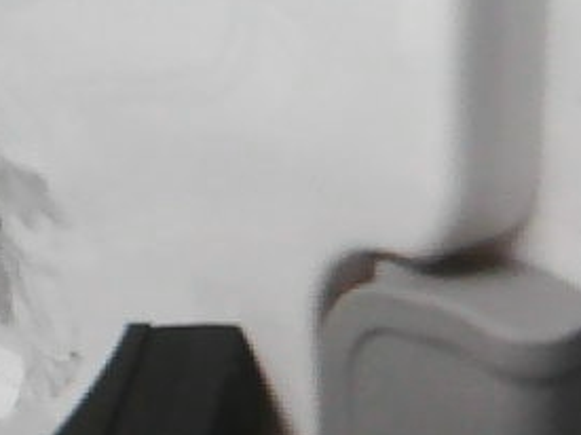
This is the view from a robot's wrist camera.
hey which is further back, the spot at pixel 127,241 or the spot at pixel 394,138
spot at pixel 127,241
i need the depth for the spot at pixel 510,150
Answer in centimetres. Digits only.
8.5
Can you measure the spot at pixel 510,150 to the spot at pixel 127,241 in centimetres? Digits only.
5.1
